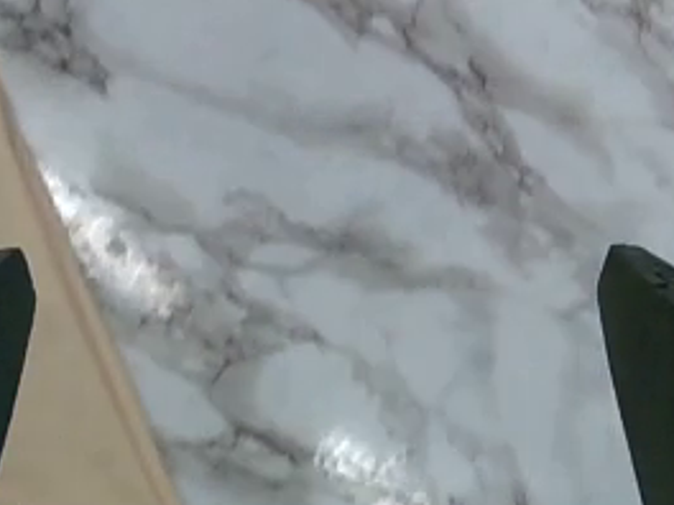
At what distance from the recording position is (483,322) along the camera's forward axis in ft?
1.522

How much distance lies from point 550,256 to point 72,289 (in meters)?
0.219

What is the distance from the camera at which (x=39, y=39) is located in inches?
18.47

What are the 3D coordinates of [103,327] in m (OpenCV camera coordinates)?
(-0.102, 0.032, 0.447)

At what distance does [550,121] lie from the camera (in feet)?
1.593

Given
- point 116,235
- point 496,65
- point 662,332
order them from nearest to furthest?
1. point 662,332
2. point 116,235
3. point 496,65

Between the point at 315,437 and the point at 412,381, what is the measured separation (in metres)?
0.049

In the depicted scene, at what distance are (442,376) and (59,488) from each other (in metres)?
0.171

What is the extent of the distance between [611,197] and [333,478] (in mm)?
185

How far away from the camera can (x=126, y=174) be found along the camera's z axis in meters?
0.461

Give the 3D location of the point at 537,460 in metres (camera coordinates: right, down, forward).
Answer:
(0.089, 0.091, 0.455)

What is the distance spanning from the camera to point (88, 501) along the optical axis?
1.425ft

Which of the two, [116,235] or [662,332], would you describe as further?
[116,235]

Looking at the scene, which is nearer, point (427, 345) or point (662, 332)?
point (662, 332)

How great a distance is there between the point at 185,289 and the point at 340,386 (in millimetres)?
82

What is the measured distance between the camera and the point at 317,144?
0.472 meters

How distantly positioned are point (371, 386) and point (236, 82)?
0.508 feet

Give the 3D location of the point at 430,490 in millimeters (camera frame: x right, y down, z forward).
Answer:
(41, 102, 448)

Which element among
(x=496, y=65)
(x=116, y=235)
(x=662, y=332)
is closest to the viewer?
(x=662, y=332)

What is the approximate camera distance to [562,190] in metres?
0.480

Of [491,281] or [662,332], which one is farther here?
[491,281]

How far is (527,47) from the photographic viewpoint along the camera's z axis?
0.492m

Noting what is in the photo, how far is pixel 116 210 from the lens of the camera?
1.502 feet
